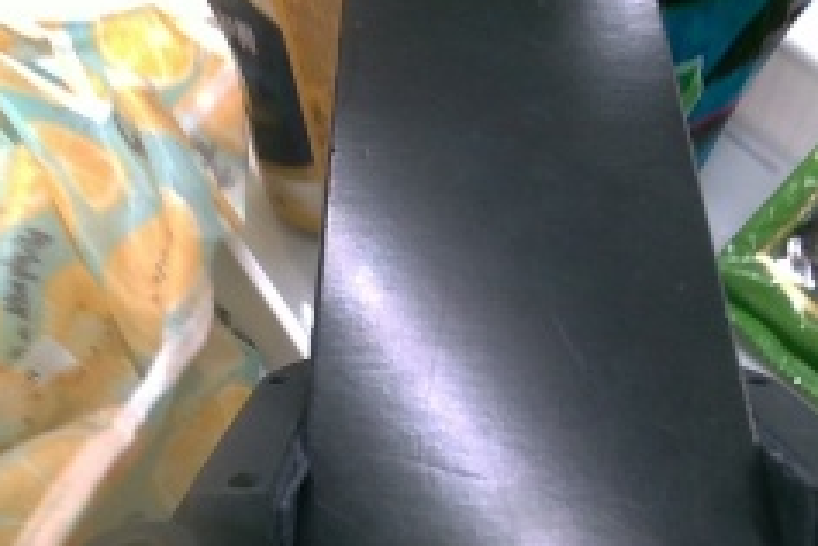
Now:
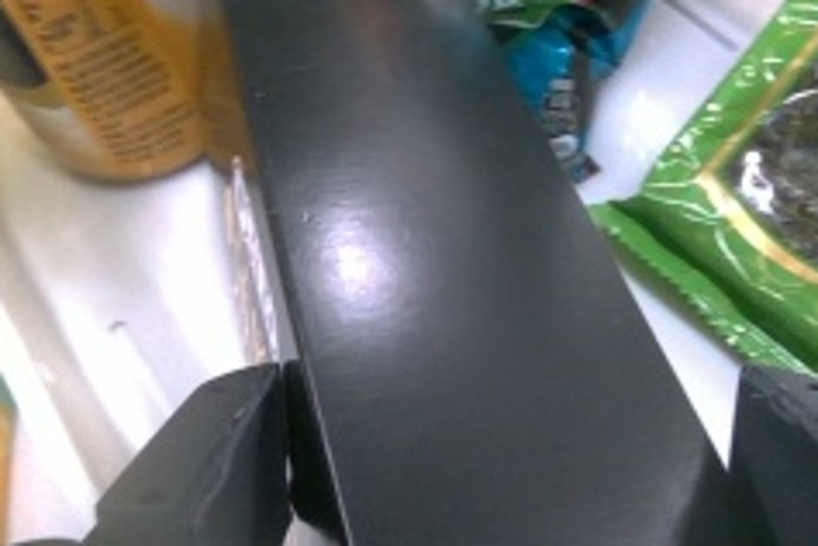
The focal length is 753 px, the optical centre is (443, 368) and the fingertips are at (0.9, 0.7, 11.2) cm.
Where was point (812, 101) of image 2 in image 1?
out of view
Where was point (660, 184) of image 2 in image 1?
[731, 260]
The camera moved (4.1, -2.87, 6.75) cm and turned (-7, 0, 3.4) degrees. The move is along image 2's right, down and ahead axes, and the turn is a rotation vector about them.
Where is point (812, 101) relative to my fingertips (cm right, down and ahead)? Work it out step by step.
Same point in image 1: out of view, so can't triangulate
Estimated depth ~ 15.5 cm
Right of the camera = (x - centre x) * depth / focal length = (812 - 443) * 15.5 / 753 = 7.6 cm
Down from the camera = (y - centre y) * depth / focal length = (101 - 368) * 15.5 / 753 = -5.5 cm
Offset = (right, down, depth) - fingertips = (7.6, -5.5, 15.5) - (0.9, 0.7, 11.2) = (6.7, -6.2, 4.3) cm
Between the fingers? no
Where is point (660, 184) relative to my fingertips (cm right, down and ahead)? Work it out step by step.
Same point in image 1: (731, 260)
Lens distortion: small
Corrected for the turn = (731, 260) rotated by (7, 0, -3.4) degrees = (729, 146)
Disparity in x = 729 - 660 = 69 px
Pixels from centre = 729 - 443 = 286 px
Depth = (focal length * move right - pixels from centre * move ahead) / disparity = (753 * 4.1 - 286 * 6.75) / 69 = (3087.3 - 1930.5) / 69 = 1156.8 / 69 = 16.8 cm
Right of the camera = (x - centre x) * depth / focal length = (660 - 443) * 16.8 / 753 = 4.8 cm
Down from the camera = (y - centre y) * depth / focal length = (184 - 368) * 16.8 / 753 = -4.1 cm
Offset = (right, down, depth) - fingertips = (4.8, -4.1, 16.8) - (0.9, 0.7, 11.2) = (3.9, -4.8, 5.6) cm
Between the fingers? no
